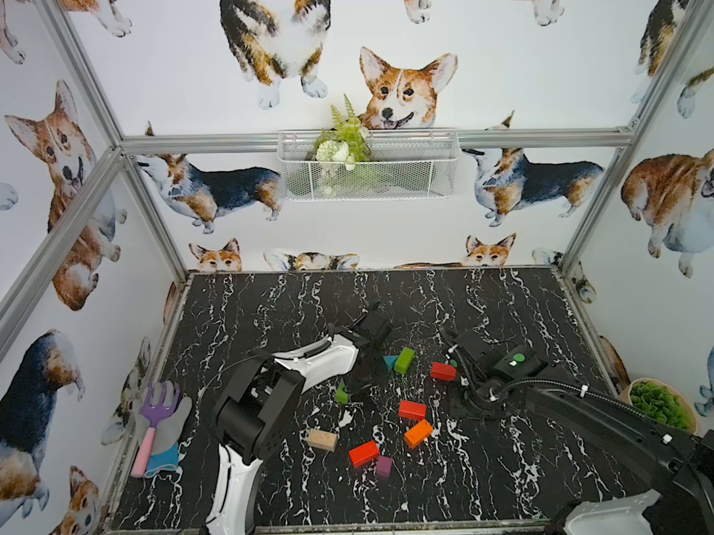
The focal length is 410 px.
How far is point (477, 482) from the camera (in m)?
0.846
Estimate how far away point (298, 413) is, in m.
0.942
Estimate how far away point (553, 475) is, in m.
0.854
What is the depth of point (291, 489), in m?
0.838
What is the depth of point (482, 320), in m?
1.122
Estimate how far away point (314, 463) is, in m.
0.874
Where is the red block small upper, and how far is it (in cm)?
(442, 372), 99.3 cm
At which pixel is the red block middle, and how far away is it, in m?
(409, 410), 0.923 m
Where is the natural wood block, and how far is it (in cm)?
(324, 440), 87.7 cm
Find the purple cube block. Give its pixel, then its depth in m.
(385, 464), 0.862 m
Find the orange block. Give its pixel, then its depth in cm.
(419, 433), 88.8 cm
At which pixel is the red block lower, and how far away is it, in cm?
(361, 455), 85.6 cm
